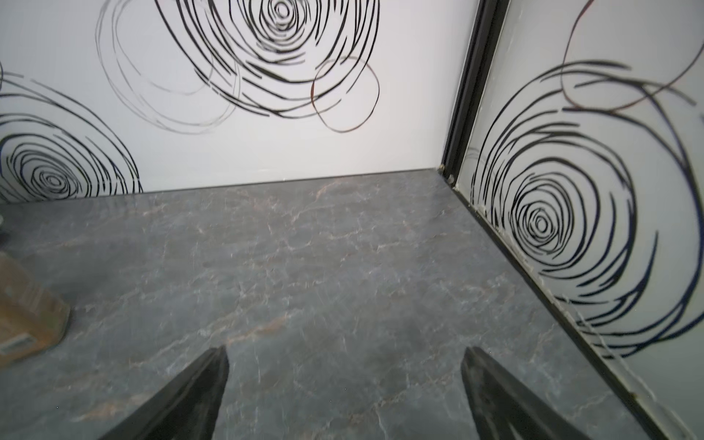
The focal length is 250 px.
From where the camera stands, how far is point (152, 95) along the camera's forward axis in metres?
0.41

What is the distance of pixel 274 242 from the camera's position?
13.43 inches

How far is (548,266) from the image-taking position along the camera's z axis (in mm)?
324

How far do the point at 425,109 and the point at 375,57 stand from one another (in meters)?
0.13

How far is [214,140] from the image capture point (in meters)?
0.45

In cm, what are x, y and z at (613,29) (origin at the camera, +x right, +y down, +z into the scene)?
(25.9, -17.0, 23.7)

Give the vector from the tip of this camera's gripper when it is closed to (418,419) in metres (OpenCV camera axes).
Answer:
(0.057, 0.095, 0.097)

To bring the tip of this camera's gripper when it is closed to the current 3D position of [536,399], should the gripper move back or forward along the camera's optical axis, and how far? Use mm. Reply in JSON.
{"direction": "back", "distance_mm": 27}

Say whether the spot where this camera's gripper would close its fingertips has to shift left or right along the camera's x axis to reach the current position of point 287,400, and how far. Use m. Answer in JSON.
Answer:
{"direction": "left", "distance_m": 0.048}

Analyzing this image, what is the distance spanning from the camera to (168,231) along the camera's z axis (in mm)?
363

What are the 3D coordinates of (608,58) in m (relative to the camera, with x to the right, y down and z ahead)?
(0.260, -0.148, 0.242)

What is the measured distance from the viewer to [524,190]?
13.94 inches

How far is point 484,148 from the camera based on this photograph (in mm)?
432

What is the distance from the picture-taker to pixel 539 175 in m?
0.33

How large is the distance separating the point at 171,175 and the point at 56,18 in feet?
0.78

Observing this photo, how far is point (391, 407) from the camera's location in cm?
19.8

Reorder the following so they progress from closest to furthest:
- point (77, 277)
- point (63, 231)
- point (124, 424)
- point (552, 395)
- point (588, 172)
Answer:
point (124, 424), point (552, 395), point (588, 172), point (77, 277), point (63, 231)

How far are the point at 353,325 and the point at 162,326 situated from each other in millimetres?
197

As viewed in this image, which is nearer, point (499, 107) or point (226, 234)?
point (226, 234)

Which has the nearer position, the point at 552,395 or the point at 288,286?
the point at 552,395

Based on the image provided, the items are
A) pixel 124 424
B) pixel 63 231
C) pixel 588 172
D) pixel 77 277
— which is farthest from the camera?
pixel 63 231

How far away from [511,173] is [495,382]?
1.246 feet

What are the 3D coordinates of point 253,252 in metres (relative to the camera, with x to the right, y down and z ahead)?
(-0.121, 0.041, 0.329)

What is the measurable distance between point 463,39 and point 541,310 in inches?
15.84

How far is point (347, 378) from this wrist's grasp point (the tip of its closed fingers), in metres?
0.14

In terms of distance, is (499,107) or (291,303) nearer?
(291,303)

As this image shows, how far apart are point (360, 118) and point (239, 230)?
285 millimetres
